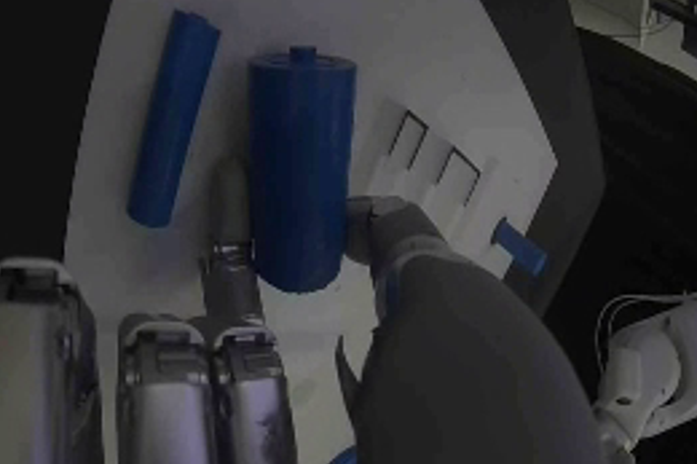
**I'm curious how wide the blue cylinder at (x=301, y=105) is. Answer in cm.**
3.1

